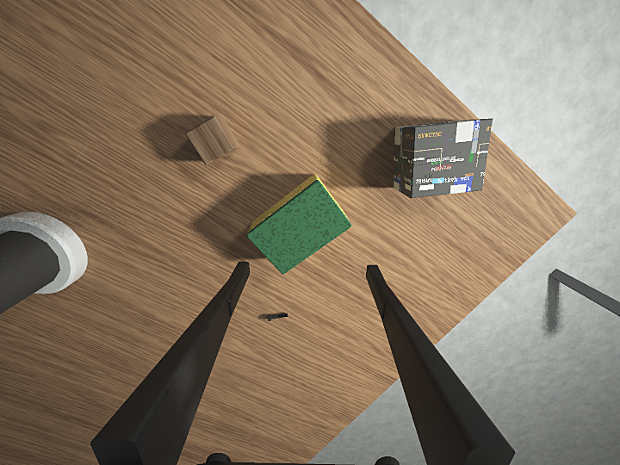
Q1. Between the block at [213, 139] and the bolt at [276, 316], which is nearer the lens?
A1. Looks like the block.

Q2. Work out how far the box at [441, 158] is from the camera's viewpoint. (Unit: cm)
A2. Approximately 22.5 cm.

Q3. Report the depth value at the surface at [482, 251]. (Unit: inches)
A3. Somewhere near 12.5 in.

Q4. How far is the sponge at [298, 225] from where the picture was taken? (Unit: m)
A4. It's about 0.249 m away.

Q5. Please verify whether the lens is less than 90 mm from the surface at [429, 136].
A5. No

